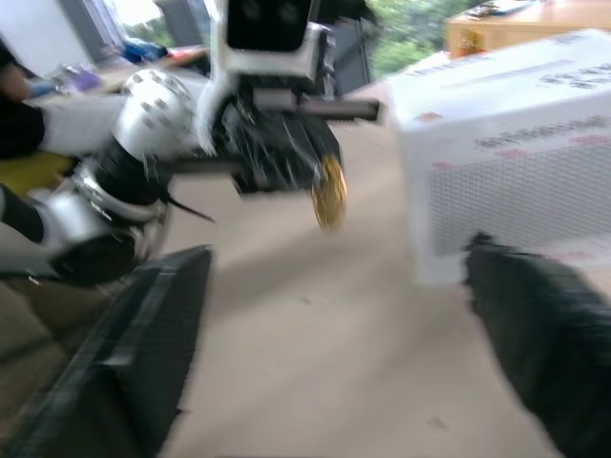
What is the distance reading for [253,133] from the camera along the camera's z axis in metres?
0.178

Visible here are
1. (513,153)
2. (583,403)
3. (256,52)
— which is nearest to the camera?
(583,403)

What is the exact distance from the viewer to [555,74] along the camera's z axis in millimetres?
249

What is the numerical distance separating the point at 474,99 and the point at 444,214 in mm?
81

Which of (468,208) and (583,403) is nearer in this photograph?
(583,403)

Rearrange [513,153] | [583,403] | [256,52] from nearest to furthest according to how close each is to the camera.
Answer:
[583,403] → [256,52] → [513,153]

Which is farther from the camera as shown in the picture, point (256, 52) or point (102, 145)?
point (102, 145)

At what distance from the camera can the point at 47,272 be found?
0.300 meters

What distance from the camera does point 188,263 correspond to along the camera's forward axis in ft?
0.275

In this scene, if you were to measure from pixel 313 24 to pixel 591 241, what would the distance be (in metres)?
0.259

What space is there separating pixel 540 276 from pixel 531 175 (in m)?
0.218

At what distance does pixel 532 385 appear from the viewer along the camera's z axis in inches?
2.91

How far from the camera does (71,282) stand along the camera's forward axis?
31.8cm

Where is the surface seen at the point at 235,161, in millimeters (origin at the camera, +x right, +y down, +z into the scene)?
(-32, -32, 182)

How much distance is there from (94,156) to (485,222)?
1.011 ft

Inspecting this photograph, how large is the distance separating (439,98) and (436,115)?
0.026 metres

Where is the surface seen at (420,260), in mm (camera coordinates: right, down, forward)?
(97, 26, 306)

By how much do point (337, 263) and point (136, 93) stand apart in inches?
8.61

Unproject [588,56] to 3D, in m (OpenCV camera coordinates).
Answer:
(0.197, -0.118, 0.256)

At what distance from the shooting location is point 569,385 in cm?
6.6

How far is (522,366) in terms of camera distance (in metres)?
0.076

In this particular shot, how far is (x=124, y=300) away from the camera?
0.068m

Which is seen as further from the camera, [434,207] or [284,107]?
[434,207]
